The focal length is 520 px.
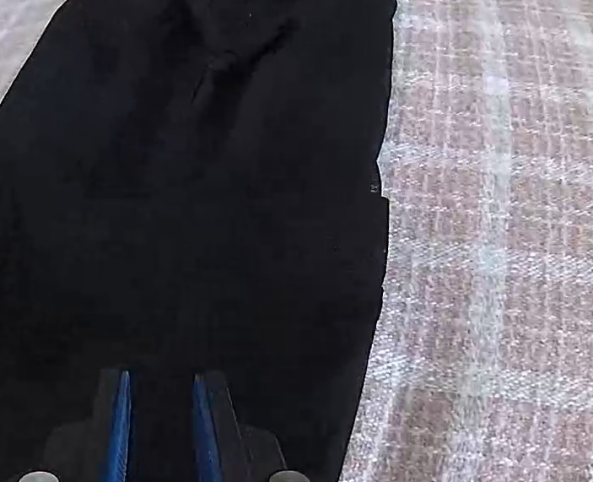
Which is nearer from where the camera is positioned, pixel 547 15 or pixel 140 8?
pixel 547 15

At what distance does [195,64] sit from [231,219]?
0.089m

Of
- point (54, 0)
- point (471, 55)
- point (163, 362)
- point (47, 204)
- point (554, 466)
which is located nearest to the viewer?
point (554, 466)

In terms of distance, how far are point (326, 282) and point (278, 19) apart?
0.408 ft

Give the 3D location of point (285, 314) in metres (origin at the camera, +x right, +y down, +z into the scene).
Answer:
(-0.003, 0.020, 0.144)

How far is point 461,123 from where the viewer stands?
187 mm

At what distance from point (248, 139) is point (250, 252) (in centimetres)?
4.9

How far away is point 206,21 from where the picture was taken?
0.220 meters

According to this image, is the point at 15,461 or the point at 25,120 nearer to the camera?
the point at 15,461

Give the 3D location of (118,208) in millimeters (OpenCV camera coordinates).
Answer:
(-60, -12, 170)

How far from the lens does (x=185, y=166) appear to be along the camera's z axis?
0.185 m

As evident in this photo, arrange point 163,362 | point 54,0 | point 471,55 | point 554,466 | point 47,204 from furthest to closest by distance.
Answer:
1. point 54,0
2. point 471,55
3. point 47,204
4. point 163,362
5. point 554,466

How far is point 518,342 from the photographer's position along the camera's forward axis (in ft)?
0.464

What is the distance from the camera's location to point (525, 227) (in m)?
0.160

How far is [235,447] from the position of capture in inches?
3.47

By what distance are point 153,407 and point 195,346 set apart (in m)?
0.021

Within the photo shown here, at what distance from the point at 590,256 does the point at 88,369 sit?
0.164 meters

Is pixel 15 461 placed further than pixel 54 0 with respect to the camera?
No

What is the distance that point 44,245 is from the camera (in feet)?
0.558

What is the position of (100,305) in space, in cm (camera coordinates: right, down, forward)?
(-6.2, 2.1, 15.7)

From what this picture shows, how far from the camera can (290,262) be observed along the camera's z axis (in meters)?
0.150

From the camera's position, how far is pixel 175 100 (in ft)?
0.672

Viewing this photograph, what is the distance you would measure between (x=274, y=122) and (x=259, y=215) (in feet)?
0.138
